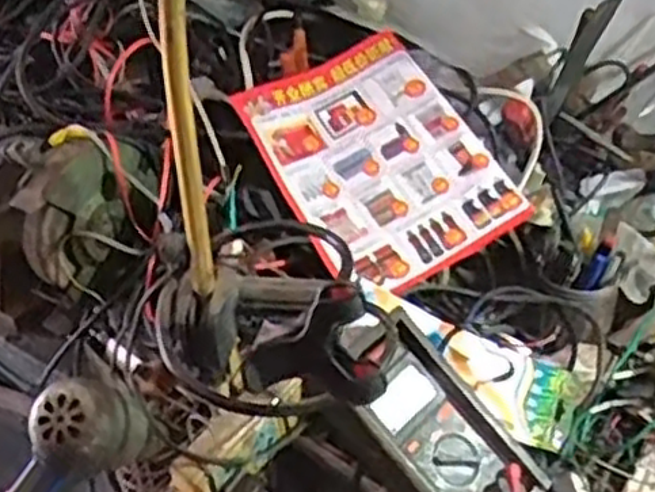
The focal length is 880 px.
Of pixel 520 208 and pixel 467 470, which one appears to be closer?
pixel 467 470

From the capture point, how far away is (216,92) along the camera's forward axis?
39.61 inches

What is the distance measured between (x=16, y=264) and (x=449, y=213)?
45.6 cm

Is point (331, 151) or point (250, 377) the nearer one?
point (250, 377)

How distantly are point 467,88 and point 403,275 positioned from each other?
26.0 centimetres

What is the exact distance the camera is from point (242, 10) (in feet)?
3.392

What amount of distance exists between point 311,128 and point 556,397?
0.367m

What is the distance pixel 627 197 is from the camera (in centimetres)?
101.8

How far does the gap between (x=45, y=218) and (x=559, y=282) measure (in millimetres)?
514

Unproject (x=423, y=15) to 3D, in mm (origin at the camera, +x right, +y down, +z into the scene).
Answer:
(147, -352, 1339)

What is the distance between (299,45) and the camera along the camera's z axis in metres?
1.073

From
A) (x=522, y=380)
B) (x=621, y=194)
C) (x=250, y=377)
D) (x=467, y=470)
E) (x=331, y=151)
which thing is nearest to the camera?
(x=250, y=377)

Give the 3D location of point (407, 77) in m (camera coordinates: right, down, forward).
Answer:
(0.087, -0.183, 0.955)

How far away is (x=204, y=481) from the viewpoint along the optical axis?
0.646 meters

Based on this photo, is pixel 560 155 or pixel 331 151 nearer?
pixel 331 151

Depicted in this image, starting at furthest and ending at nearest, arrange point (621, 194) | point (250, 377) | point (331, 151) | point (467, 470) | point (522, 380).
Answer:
1. point (621, 194)
2. point (331, 151)
3. point (522, 380)
4. point (467, 470)
5. point (250, 377)

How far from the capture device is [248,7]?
1.040m

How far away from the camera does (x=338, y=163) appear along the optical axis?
906mm

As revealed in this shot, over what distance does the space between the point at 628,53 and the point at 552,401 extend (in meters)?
0.490

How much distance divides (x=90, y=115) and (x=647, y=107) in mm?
667

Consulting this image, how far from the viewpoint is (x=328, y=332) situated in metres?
0.498

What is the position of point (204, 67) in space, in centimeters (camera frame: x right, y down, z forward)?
(-15.4, -22.3, 108.4)

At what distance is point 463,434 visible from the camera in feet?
2.447
